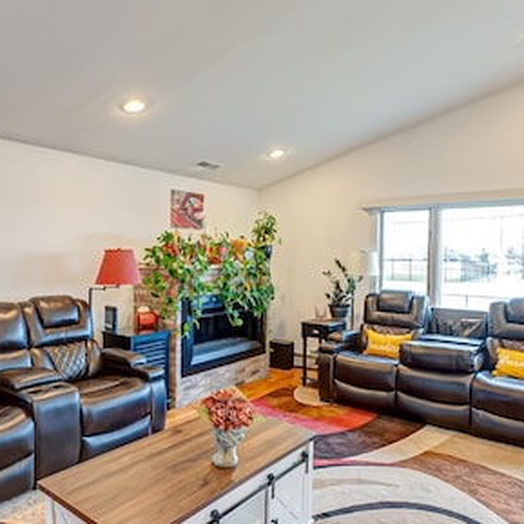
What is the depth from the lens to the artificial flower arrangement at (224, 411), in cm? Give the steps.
Edge pixels: (201, 408), (253, 409)
True size across the line of sight: about 22.5 cm
Size in the image = sqrt((253 - 201)^2 + (409 - 408)^2) = 52 px
Focal length: about 480 px
Distance = focal length * true size / size in the image = 480 * 22.5 / 52 = 207.7 cm
